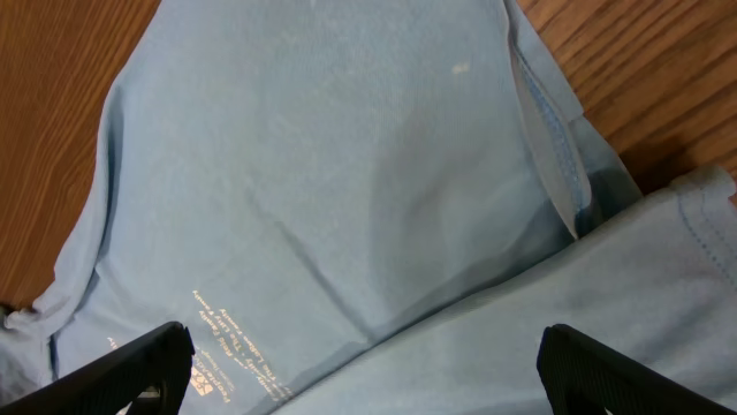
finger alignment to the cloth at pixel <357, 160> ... 0.5 cm left; 1.3 cm up
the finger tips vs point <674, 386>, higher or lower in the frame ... higher
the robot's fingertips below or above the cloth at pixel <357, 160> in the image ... below
